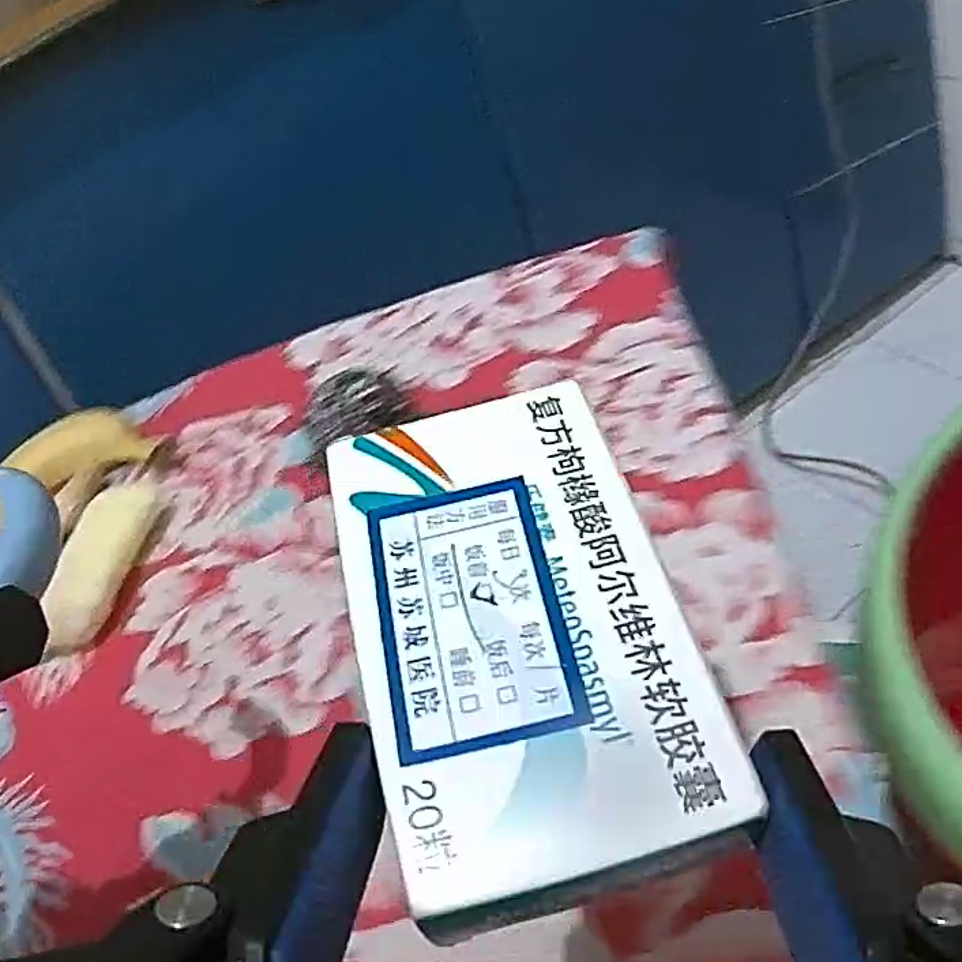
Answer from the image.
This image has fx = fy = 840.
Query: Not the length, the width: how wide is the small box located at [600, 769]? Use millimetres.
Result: 48mm.
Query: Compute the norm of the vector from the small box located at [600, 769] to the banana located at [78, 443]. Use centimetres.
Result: 41cm.
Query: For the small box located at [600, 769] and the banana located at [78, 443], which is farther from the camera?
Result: The banana.
